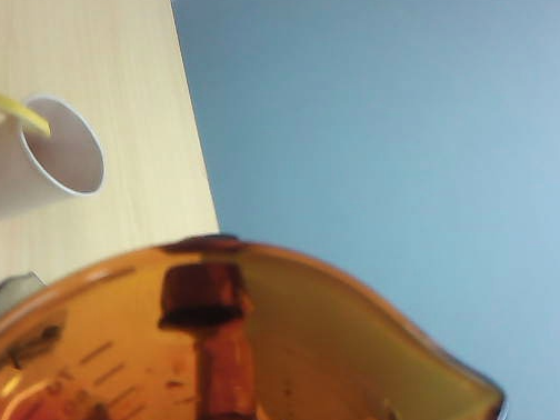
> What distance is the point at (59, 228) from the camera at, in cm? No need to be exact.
46 cm
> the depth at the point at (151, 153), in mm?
657 mm
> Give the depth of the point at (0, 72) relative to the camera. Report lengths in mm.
458 mm
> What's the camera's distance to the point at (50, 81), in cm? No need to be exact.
52 cm
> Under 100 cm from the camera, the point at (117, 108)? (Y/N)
Y
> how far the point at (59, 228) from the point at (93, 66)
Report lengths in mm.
240 mm
